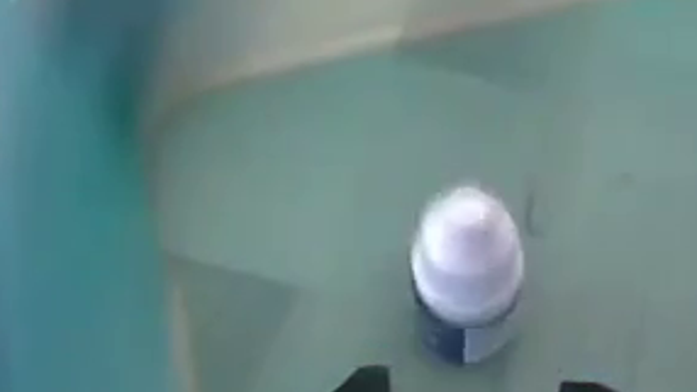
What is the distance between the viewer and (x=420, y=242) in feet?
0.395

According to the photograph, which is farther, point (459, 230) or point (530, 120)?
point (530, 120)

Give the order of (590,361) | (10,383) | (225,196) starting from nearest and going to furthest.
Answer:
(10,383), (590,361), (225,196)

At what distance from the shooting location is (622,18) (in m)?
0.173

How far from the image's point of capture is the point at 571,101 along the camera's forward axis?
0.167m

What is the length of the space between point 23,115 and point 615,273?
111mm

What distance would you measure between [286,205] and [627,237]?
0.070 meters

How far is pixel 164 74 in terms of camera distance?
0.567 ft

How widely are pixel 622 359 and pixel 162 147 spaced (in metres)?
0.104

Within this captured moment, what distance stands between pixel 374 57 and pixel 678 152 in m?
0.068

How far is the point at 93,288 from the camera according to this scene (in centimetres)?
14.3

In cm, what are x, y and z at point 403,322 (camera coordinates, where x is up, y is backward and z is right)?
(-2.5, -15.4, 1.1)

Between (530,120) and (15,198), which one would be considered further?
(530,120)

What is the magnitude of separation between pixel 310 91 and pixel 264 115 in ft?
0.037

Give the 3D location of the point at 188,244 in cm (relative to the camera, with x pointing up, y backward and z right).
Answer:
(-1.0, -16.5, -3.2)

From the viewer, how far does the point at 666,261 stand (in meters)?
0.152

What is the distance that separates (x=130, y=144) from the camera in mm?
169

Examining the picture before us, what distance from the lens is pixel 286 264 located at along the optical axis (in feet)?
0.527

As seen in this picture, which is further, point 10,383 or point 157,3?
point 157,3

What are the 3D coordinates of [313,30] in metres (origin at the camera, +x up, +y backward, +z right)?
(0.035, -0.176, -0.007)

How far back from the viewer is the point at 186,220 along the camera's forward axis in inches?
6.56

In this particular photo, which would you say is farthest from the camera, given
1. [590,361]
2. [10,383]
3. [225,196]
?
[225,196]

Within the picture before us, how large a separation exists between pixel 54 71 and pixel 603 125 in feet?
0.352
